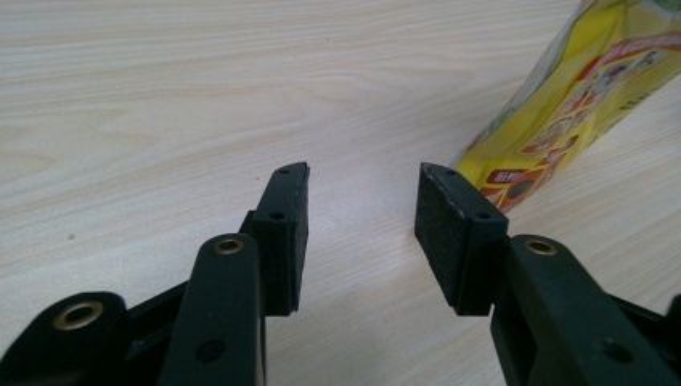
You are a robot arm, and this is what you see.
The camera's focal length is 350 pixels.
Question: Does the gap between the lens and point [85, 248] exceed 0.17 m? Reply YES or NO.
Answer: NO

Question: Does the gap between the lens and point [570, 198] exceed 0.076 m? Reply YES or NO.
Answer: YES

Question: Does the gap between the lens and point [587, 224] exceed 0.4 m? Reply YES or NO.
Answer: NO

